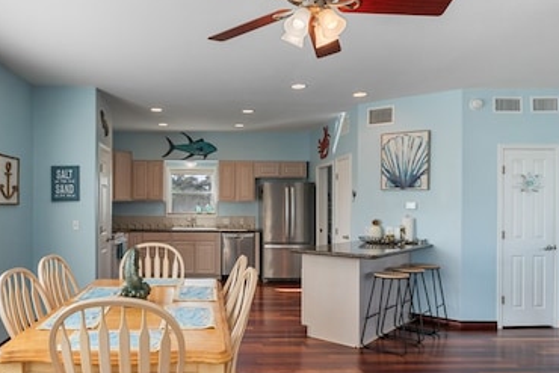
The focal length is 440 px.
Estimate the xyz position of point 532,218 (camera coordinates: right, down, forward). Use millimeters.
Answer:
(2640, 355, 5232)

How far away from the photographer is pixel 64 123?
14.0ft

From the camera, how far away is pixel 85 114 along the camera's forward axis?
14.2 ft

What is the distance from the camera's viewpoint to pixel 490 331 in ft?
16.4

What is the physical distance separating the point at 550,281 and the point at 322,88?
3.20 meters

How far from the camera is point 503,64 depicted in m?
4.21

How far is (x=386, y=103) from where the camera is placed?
559cm

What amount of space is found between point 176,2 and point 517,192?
13.9 feet

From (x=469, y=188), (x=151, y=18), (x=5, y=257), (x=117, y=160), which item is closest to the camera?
(x=151, y=18)

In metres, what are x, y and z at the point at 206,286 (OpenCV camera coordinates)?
(-0.50, 0.68, 2.91)

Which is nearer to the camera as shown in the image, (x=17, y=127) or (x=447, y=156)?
(x=17, y=127)

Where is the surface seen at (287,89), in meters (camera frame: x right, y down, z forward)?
(0.05, -1.02, 4.81)

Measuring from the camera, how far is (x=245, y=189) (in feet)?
25.5

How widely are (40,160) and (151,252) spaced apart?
10.2ft

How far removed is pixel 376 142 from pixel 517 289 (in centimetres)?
218

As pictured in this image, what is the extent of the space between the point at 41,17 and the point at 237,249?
5.36 meters

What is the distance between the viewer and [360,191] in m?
5.77

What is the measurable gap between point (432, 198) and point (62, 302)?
409 cm

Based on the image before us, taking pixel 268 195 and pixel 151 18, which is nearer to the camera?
pixel 151 18

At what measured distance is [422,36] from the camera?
11.2 ft

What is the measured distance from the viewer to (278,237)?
24.5 feet

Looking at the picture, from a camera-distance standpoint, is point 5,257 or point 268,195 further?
point 268,195

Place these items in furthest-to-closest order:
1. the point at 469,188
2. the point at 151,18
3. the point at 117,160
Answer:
the point at 117,160
the point at 469,188
the point at 151,18
